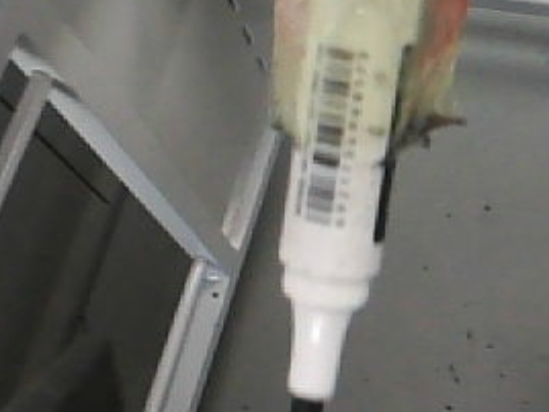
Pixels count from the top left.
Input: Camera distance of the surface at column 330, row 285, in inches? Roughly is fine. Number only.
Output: 5
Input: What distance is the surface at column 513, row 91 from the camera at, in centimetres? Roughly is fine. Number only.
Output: 115
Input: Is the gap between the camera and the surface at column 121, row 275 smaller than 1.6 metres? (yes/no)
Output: yes
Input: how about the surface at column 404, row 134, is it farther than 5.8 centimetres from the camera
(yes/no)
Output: yes
